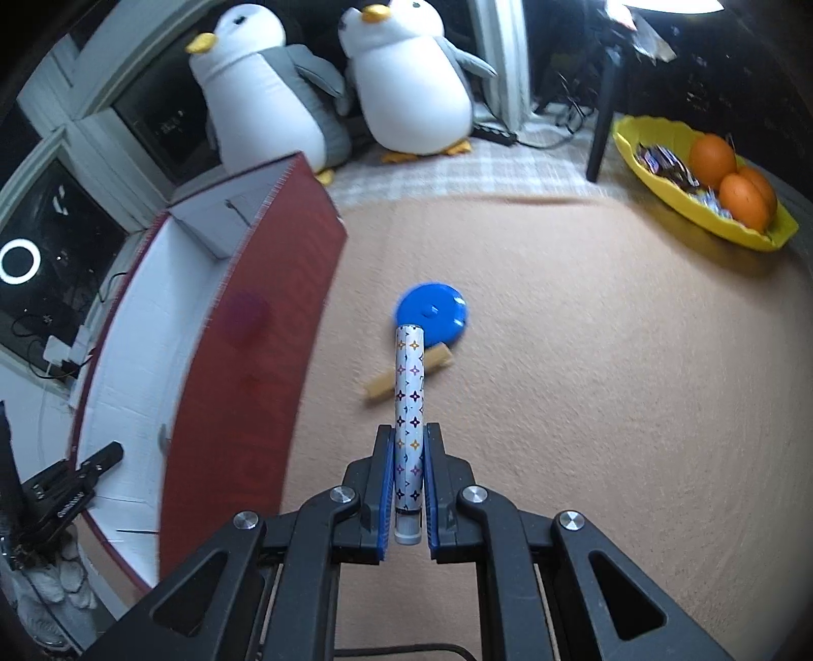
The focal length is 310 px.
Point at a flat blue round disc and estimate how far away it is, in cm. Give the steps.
Position in the image: (432, 313)
Opposite edges: (405, 292), (463, 335)
Apparent size = √((463 − 405)² + (335 − 292)²) = 72 px
Real size ≈ 5.2 cm
Depth = focal length × real size / apparent size = 310 × 5.2 / 72 = 22.4 cm
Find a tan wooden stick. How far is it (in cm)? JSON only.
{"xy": [382, 388], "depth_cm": 20.3}
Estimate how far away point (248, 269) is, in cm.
16.1
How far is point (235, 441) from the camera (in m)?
0.15
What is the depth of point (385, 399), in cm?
21.0
